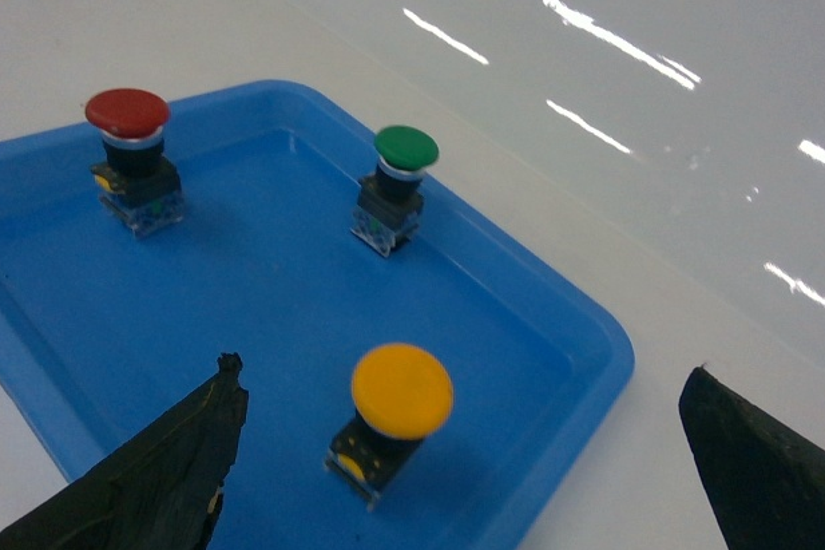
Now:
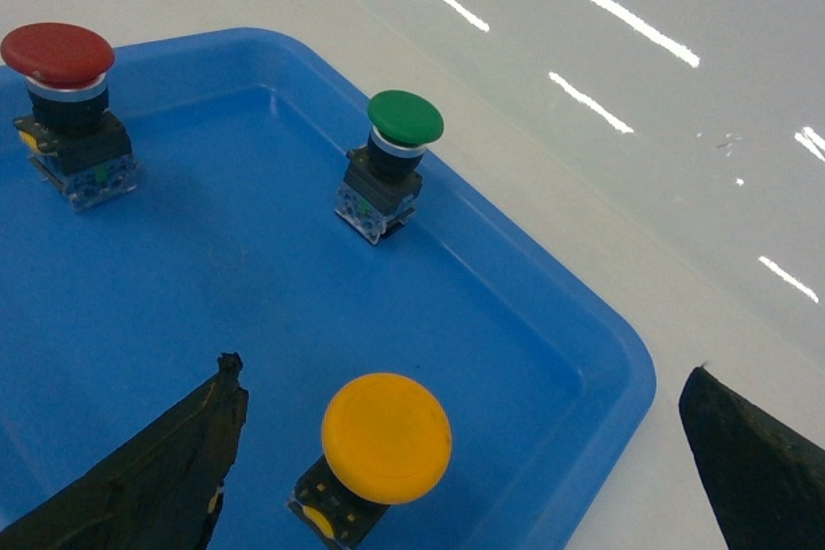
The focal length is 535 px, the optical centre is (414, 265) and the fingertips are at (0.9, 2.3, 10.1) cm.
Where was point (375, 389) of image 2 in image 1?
[391, 356]
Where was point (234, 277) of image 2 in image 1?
[268, 288]
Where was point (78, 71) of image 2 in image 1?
[143, 125]
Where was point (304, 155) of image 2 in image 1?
[320, 185]
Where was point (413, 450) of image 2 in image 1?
[424, 398]
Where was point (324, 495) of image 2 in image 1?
[354, 447]
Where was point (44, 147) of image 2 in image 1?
[116, 187]
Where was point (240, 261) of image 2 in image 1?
[272, 274]
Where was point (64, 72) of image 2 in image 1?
[132, 126]
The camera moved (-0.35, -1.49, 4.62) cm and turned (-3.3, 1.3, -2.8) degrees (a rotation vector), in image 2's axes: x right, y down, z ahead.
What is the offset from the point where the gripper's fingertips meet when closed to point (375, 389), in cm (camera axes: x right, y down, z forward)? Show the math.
Same point in image 1: (391, 356)
Lens distortion: small
Corrected for the turn = (391, 356) rotated by (3.3, -1.3, 2.8) degrees = (375, 323)
Disparity in y = 323 - 389 = -66 px
Pixels from centre = 323 - 265 = 58 px
Depth = (focal length × move down - pixels from centre × move ahead) / disparity = (535 × (-1.49) - 58 × 4.62) / (-66) = (-797.15 - 267.96) / (-66) = -1065.11 / (-66) = 16.1 cm
Right of the camera = (x - centre x) × depth / focal length = (375 - 414) × 16.1 / 535 = -1.2 cm
Down from the camera = (y - centre y) × depth / focal length = (389 - 265) × 16.1 / 535 = 3.7 cm
From the fingertips = (right, down, depth) - fingertips = (-1.2, 3.7, 16.1) - (0.9, 2.3, 10.1) = (-2.1, 1.4, 6.0) cm
Between the fingers? no
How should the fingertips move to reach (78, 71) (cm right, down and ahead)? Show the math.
Same point in image 1: (143, 125)
Lens distortion: small
Corrected for the turn = (143, 125) rotated by (3.3, -1.3, 2.8) degrees = (131, 76)
Disparity in x = 131 - 78 = 53 px
Pixels from centre = 131 - 414 = -283 px
Depth = (focal length × move right - pixels from centre × move ahead) / disparity = (535 × (-0.35) - (-283) × 4.62) / 53 = (-187.25 - (-1307.46)) / 53 = 1120.21 / 53 = 21.1 cm
Right of the camera ≈ -13.4 cm
Down from the camera ≈ -7.7 cm
From the fingertips = (right, down, depth) - fingertips = (-13.4, -7.7, 21.1) - (0.9, 2.3, 10.1) = (-14.3, -10.0, 11.0) cm
Between the fingers? no
